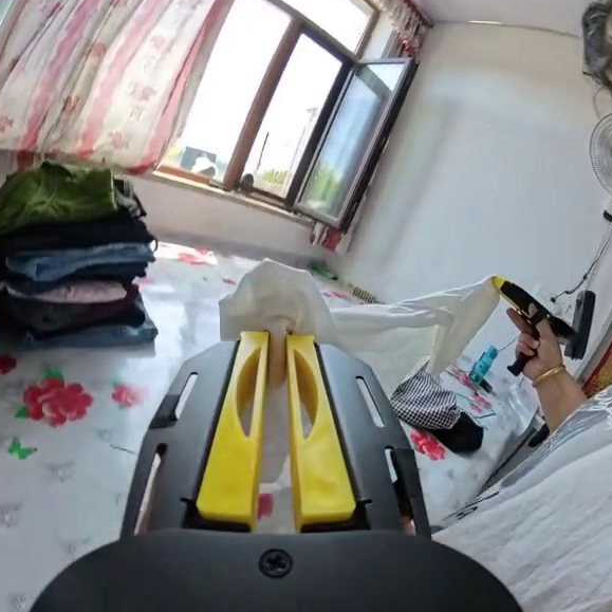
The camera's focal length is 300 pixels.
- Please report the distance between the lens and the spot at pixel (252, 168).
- Roughly 222 cm from the viewpoint.
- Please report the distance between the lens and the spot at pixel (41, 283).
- Roughly 48 cm from the viewpoint.
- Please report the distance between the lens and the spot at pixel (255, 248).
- Roughly 220 cm from the viewpoint.
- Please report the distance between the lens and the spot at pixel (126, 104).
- Roughly 126 cm from the viewpoint.
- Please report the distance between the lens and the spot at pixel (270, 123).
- Roughly 211 cm from the viewpoint.
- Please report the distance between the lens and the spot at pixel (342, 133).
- Roughly 229 cm from the viewpoint.
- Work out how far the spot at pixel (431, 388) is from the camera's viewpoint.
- Looks like 102 cm.
